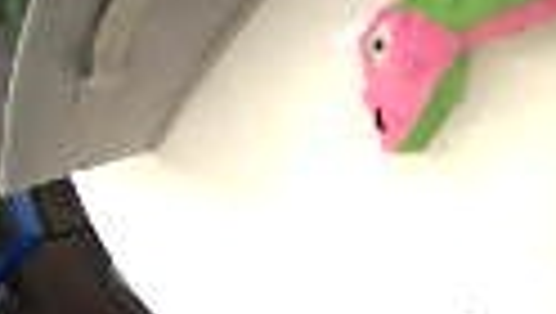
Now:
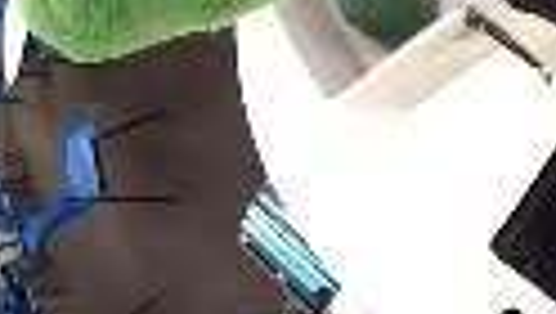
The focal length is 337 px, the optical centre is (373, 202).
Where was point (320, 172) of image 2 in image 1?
[120, 220]
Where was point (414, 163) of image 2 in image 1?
[179, 205]
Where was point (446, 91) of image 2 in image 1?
[184, 116]
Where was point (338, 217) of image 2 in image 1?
[144, 266]
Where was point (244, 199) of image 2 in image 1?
hidden
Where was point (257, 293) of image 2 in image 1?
hidden
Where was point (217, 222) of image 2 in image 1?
hidden
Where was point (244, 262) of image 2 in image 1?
hidden
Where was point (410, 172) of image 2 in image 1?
[178, 215]
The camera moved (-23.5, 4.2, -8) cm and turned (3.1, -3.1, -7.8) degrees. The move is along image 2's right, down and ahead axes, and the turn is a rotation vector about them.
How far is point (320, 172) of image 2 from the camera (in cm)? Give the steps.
Match in image 1: (120, 220)
Lens distortion: too large to triangulate
Depth: about 47.2 cm
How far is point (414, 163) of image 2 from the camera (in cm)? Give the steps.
Match in image 1: (179, 205)
Lens distortion: too large to triangulate
Depth: about 41.4 cm
